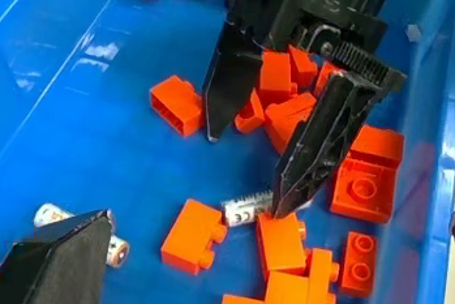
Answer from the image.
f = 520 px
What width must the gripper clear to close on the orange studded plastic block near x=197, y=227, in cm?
A grasp on the orange studded plastic block near x=197, y=227 requires a jaw opening of about 1.9 cm.
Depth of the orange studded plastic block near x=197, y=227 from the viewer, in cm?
From where the picture was taken, the orange studded plastic block near x=197, y=227 is about 23.5 cm away.
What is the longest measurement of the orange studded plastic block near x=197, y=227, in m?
At its longest, the orange studded plastic block near x=197, y=227 measures roughly 0.031 m.
